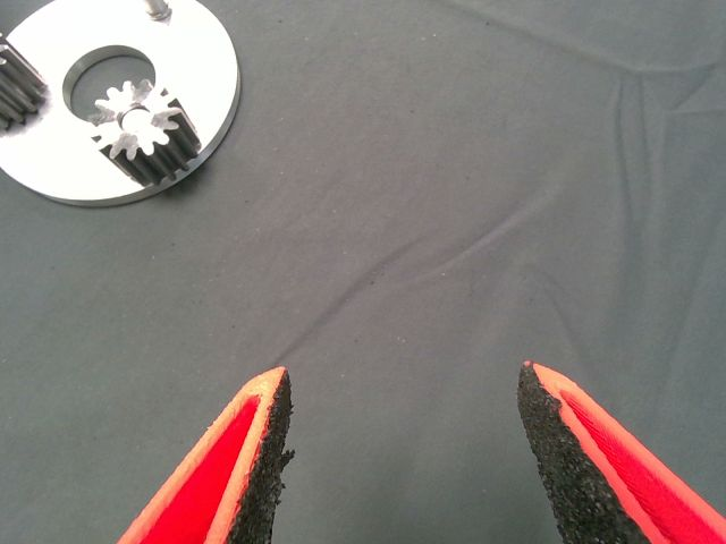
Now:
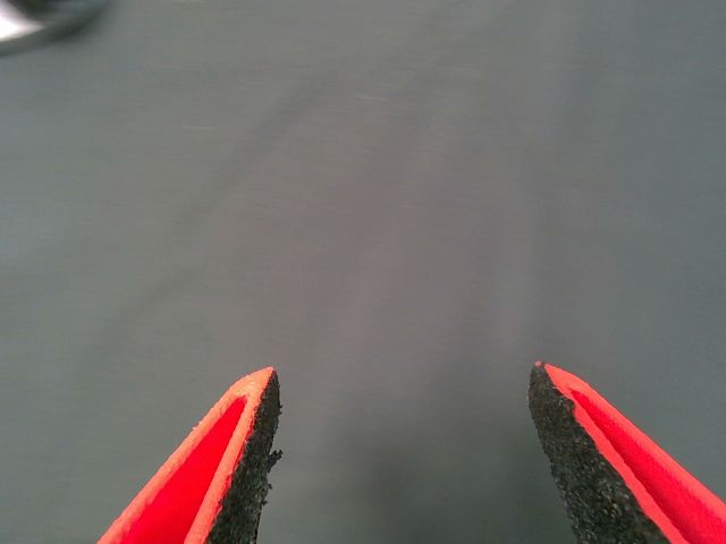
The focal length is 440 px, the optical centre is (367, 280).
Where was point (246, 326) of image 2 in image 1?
[312, 481]
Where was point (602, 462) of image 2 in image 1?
on the gripper
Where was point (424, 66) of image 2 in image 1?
[486, 244]
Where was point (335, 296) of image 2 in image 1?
[398, 456]
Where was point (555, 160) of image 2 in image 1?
[603, 338]
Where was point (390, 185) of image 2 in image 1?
[453, 351]
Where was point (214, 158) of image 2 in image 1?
[293, 313]
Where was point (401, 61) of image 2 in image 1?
[465, 238]
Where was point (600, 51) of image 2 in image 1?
[640, 242]
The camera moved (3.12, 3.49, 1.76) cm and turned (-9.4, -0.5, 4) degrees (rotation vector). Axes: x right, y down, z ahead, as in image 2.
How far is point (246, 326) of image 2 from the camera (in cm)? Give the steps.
Same point in image 1: (312, 481)
Lens distortion: small
Corrected for the turn = (312, 481) rotated by (9.4, 0.5, -4) degrees = (330, 402)
Parallax in x = 330 − 246 = 84 px
Pixels from centre = 330 − 367 = -37 px
Depth = (focal length × move right − pixels from centre × move ahead) / parallax = (440 × 3.12 − (-37) × 1.76) / 84 = (1372.8 − (-65.12)) / 84 = 1437.92 / 84 = 17.1 cm
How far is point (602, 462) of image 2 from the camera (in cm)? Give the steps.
Same point in image 1: it moves with the camera, so can't triangulate
Depth by eye ≈ 6.7 cm
